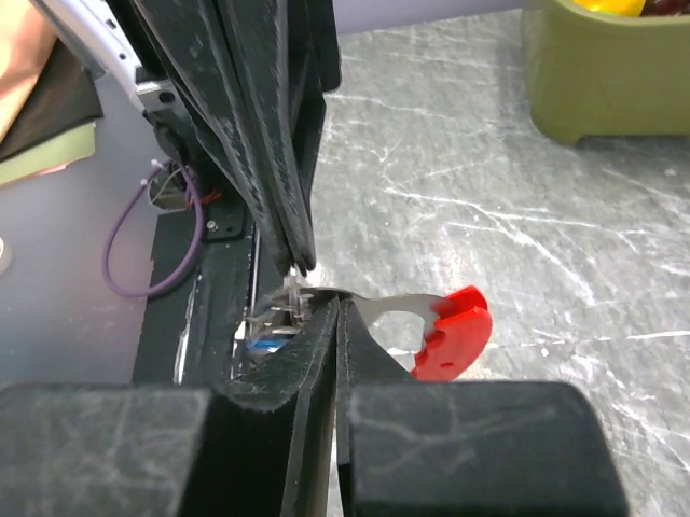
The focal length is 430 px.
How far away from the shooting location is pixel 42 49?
0.705 m

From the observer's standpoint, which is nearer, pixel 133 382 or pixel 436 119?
pixel 133 382

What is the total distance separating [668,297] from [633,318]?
0.136 ft

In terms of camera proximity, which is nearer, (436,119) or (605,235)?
(605,235)

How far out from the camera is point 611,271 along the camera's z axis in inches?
16.46

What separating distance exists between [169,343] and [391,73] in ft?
1.497

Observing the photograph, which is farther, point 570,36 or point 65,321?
point 65,321

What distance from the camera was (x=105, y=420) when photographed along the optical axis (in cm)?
3.2

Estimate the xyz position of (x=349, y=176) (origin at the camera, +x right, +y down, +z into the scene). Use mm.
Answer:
(-4, -99, 523)

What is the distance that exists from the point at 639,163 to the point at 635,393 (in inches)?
10.23

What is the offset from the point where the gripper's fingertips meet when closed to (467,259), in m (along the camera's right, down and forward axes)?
(0.126, -0.016, 0.299)

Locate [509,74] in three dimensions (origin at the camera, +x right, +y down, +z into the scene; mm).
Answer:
(210, -244, 564)

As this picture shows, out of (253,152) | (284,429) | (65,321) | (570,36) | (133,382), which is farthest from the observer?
(65,321)

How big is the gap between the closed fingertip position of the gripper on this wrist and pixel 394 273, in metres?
0.307

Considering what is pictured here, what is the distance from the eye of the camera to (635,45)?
35.9 cm

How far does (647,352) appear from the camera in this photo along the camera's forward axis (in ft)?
1.242

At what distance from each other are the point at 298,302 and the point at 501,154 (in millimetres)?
444

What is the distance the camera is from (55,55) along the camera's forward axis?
2.388 feet

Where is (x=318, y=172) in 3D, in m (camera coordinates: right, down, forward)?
(-0.043, -0.105, 0.533)

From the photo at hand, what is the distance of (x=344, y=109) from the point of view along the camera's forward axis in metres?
0.579

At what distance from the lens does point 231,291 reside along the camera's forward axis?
46.8 centimetres

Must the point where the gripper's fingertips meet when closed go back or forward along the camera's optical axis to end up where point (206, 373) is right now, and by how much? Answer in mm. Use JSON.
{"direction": "forward", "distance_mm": 278}

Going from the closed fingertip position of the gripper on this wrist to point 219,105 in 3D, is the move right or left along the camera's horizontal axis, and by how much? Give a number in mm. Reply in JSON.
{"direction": "left", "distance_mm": 30}

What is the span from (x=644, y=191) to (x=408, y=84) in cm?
31.9

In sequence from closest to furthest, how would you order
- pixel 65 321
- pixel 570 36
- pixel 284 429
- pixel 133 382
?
pixel 284 429, pixel 570 36, pixel 133 382, pixel 65 321

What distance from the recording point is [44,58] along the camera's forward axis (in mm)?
712

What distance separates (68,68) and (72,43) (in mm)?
65
